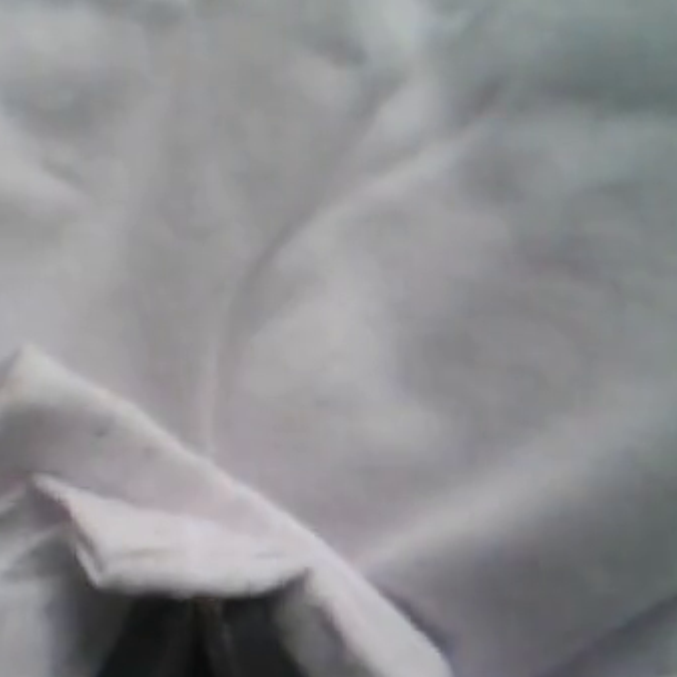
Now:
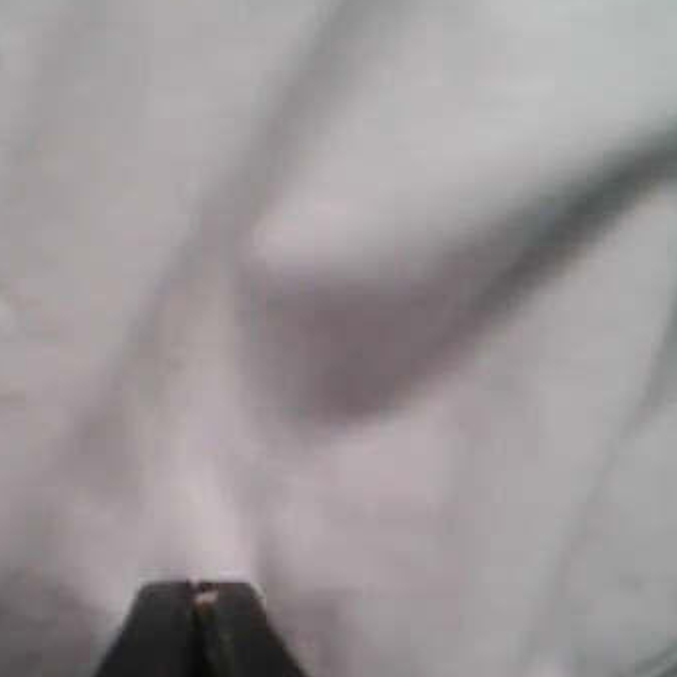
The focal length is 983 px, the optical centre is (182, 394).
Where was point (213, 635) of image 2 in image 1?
on the gripper
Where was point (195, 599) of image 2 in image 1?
on the gripper
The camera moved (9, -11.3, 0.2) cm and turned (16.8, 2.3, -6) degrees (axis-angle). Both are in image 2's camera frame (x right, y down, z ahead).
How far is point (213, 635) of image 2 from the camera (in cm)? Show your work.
Same point in image 1: it moves with the camera, so can't triangulate
Depth ≈ 10.0 cm
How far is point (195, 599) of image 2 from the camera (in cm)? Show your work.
Same point in image 1: it moves with the camera, so can't triangulate
Depth ≈ 11.0 cm
